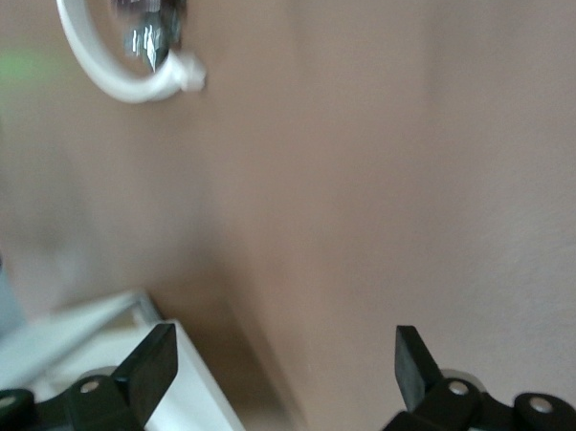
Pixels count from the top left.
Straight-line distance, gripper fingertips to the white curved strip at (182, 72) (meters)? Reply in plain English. Roughly 0.266 meters.
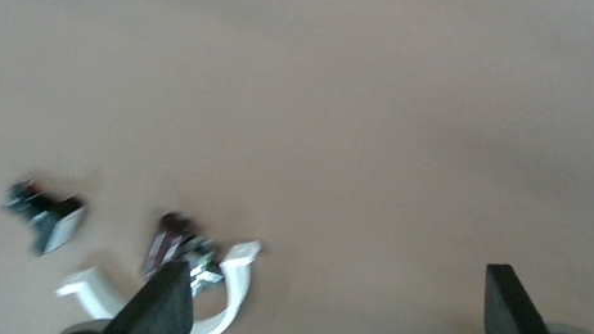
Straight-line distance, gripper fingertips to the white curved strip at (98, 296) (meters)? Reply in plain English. Roughly 0.419 meters.
